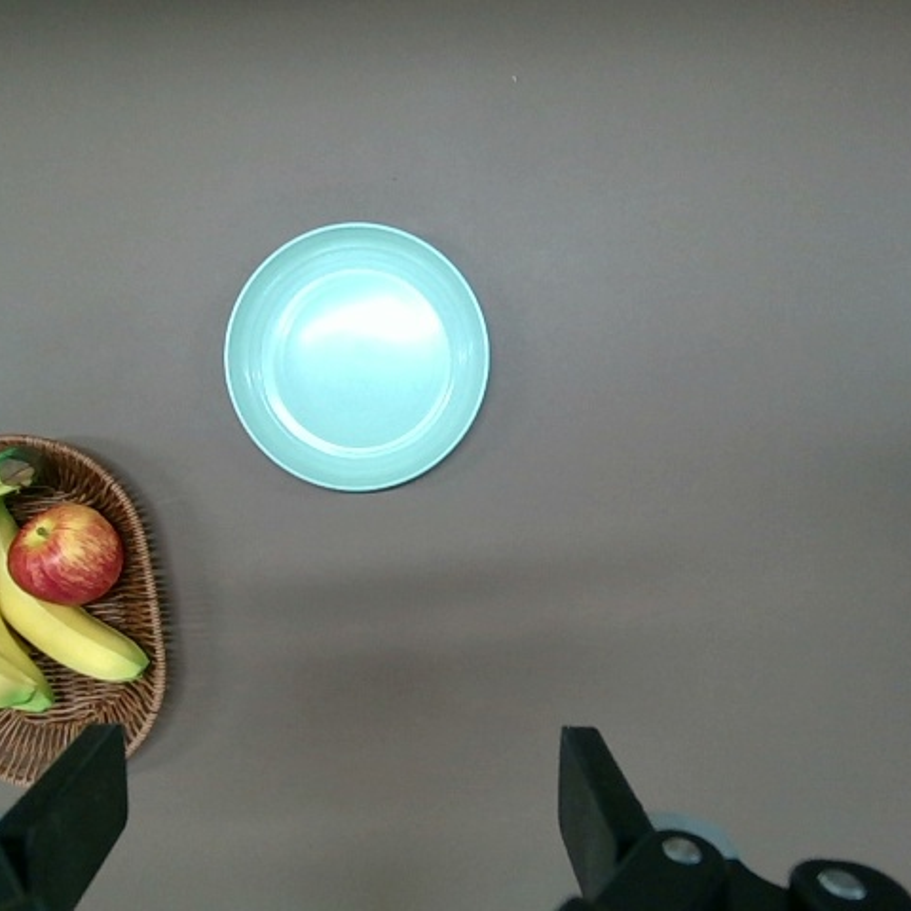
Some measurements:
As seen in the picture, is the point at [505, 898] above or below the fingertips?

Below.

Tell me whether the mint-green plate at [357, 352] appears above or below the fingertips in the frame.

Above.

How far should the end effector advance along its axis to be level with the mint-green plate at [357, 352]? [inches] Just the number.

16.1

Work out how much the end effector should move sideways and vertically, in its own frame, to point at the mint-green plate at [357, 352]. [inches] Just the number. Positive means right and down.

[-0.6, -4.4]

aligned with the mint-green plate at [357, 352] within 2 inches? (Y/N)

N.

